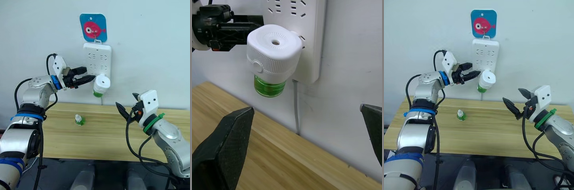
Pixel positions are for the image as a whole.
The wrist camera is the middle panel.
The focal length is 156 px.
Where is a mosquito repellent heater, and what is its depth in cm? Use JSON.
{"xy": [273, 50], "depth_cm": 14.0}
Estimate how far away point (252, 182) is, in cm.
29.9
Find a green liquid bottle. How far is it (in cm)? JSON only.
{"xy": [269, 85], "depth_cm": 17.1}
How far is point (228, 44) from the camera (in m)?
0.215
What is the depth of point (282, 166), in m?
0.322
